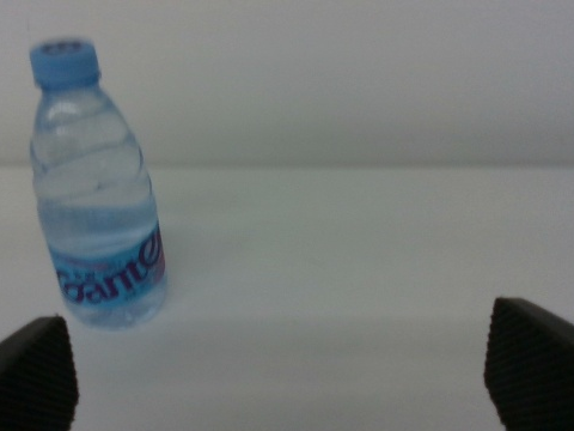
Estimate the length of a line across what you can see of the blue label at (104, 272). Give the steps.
Real size ≈ 6.5 cm
Opposite edges: (60, 283), (163, 259)
Size in the image = sqrt((163 - 60)^2 + (283 - 259)^2) = 106 px
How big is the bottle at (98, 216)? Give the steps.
Real size ≈ 17.5 cm
Opposite edges: (60, 39), (122, 327)
Size in the image = sqrt((122 - 60)^2 + (327 - 39)^2) = 295 px
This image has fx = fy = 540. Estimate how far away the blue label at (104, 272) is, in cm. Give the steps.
Distance from the camera = focal length * real size / size in the image = 540 * 6.5 / 106 = 33.1 cm
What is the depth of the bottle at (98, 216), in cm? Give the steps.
Distance from the camera = focal length * real size / size in the image = 540 * 17.5 / 295 = 32.0 cm
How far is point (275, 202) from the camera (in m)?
0.478
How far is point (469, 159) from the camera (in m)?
0.568
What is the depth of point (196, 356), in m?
0.328
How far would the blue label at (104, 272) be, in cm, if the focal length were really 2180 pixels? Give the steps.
Distance from the camera = focal length * real size / size in the image = 2180 * 6.5 / 106 = 133.7 cm
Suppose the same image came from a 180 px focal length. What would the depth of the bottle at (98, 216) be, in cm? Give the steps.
Distance from the camera = focal length * real size / size in the image = 180 * 17.5 / 295 = 10.7 cm
